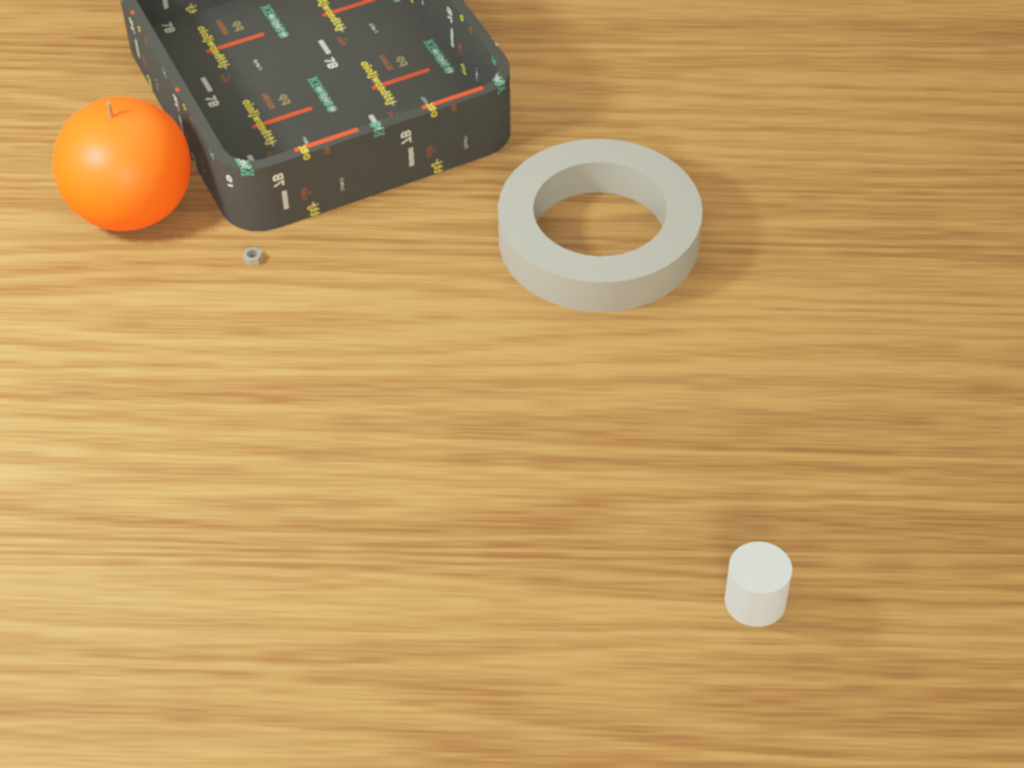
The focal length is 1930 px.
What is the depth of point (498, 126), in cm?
114.4
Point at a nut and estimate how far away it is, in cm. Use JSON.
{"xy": [252, 253], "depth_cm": 110.2}
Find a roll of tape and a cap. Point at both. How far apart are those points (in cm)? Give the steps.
Roll of tape: at (599, 273), depth ~ 105.9 cm
Cap: at (758, 584), depth ~ 91.8 cm
Gap in the image plane ~ 17.1 cm
Depth gap = 105.9 - 91.8 = 14.1 cm
Distance = sqrt(gap in the image plane**2 + depth gap**2) = sqrt(17.1**2 + 14.1**2) = 22.2 cm
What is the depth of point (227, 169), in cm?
108.4
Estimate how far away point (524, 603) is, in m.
0.95
